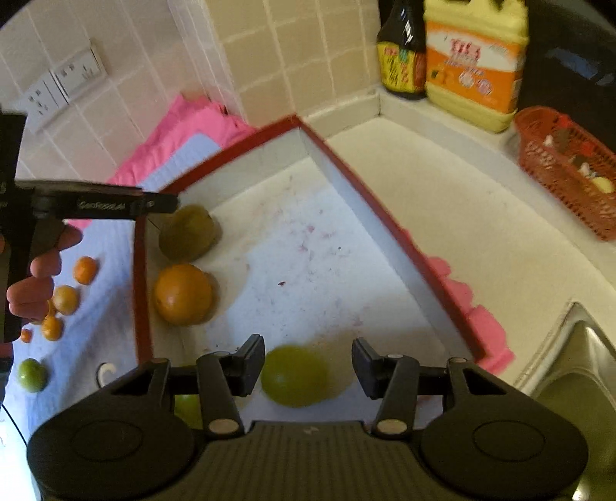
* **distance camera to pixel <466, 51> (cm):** 25
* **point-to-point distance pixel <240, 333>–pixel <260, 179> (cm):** 19
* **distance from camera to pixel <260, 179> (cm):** 34
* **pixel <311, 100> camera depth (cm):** 38
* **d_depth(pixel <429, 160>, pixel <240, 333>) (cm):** 12
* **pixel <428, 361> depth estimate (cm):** 20
